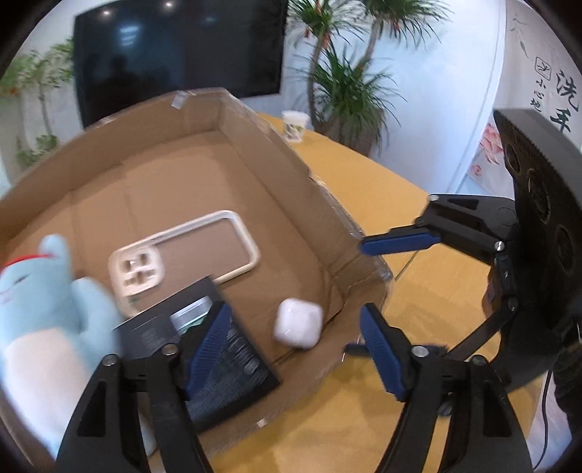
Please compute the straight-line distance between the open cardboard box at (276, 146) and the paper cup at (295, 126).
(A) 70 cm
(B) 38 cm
B
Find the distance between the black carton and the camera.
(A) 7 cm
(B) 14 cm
B
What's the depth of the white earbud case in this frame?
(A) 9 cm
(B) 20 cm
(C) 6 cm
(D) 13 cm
B
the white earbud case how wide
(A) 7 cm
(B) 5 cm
B
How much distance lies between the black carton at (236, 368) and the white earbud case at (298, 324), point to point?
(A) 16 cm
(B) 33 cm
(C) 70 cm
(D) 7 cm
D
